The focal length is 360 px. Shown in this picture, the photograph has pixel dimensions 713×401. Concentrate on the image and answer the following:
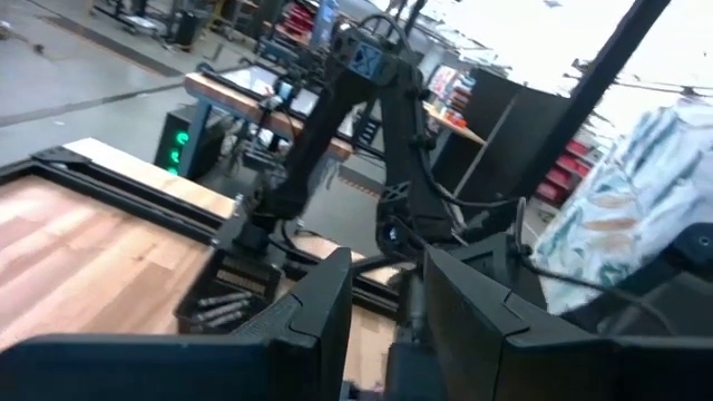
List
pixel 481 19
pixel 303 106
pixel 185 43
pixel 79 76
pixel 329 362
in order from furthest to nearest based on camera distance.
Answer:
pixel 185 43, pixel 481 19, pixel 79 76, pixel 303 106, pixel 329 362

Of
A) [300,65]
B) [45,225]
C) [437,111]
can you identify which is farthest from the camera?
[437,111]

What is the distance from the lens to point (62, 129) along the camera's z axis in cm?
234.4

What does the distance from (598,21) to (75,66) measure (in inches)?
230.95

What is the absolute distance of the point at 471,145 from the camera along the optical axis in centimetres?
416.7

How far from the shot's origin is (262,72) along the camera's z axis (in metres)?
2.257

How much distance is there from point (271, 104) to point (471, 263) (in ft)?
4.782

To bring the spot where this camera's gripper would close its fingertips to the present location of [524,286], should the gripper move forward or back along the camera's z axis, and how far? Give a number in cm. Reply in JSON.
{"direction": "forward", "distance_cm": 18.4}

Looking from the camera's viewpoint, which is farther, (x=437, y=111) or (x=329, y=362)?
(x=437, y=111)

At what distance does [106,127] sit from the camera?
2.622 m

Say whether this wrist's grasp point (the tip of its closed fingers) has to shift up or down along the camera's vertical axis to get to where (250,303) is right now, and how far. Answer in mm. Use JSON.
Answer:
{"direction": "down", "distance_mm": 130}

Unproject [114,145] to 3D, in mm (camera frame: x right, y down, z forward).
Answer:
(-1687, -401, 2466)

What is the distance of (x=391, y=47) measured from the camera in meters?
0.446

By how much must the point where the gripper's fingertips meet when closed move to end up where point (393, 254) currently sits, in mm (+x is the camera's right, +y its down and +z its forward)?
(25, 32, 252)

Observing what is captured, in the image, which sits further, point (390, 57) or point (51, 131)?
point (51, 131)

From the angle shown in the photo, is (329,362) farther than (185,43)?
No

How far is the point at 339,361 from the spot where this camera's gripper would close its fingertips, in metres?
0.039

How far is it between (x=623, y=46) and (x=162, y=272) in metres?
0.727

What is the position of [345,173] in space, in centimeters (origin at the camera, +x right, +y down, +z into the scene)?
(-14.7, -34.9, 416.5)

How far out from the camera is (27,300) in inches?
15.96

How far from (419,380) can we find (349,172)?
4.006m

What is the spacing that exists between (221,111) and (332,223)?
1539mm

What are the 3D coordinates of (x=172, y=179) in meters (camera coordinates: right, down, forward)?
(-0.388, -0.049, 0.748)

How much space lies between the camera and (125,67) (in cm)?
381.1

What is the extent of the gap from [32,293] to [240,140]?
2426mm

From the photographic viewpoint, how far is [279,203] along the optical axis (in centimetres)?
58.6

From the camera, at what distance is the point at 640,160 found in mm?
2021
